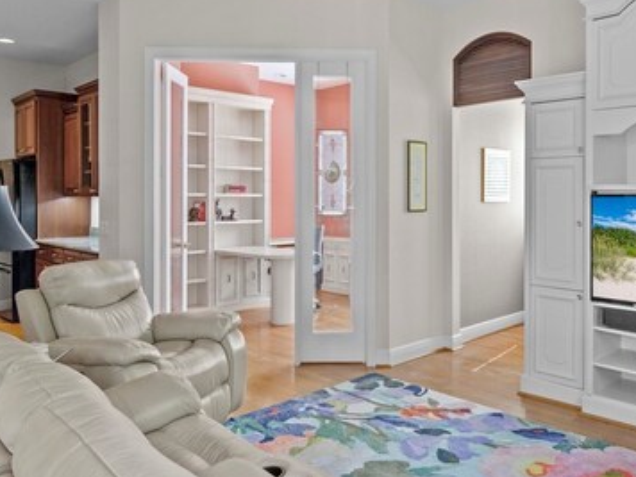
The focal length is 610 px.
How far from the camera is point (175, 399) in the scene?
246 centimetres

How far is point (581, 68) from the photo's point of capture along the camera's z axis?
4.11m

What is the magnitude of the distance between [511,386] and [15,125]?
6.21 metres

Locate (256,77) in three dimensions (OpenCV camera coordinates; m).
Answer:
(-0.68, -1.85, 6.98)

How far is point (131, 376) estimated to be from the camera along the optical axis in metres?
2.95

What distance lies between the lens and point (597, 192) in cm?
356

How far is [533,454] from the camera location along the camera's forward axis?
10.1 ft

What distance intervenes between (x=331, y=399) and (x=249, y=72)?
4177mm

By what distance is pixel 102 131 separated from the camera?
5.08m

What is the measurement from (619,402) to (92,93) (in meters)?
5.34

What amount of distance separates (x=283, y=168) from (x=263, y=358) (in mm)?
3166

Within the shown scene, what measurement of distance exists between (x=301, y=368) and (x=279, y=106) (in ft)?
12.9

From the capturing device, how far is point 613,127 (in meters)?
3.44

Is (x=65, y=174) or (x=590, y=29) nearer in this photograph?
(x=590, y=29)

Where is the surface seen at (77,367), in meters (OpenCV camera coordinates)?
(-1.10, 0.59, 3.03)

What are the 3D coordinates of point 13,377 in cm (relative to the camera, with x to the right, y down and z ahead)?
(-71, 32, 155)

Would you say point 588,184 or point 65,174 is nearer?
point 588,184

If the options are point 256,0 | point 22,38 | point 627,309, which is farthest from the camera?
point 22,38

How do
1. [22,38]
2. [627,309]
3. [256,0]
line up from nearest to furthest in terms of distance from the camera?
[627,309]
[256,0]
[22,38]

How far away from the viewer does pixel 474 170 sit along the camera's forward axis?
5536 mm

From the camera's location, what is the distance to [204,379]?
133 inches

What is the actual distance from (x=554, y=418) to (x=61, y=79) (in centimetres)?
681

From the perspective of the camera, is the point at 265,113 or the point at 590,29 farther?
the point at 265,113
